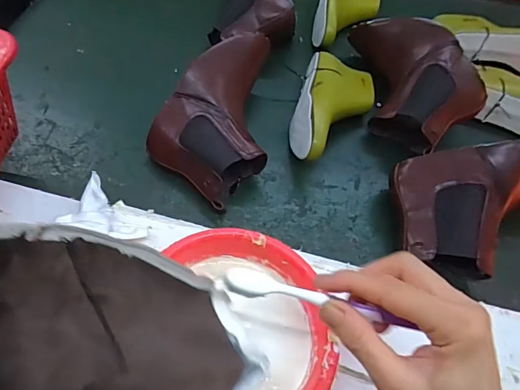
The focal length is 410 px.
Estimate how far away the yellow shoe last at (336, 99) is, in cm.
63.1
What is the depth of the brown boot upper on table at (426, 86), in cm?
64.9
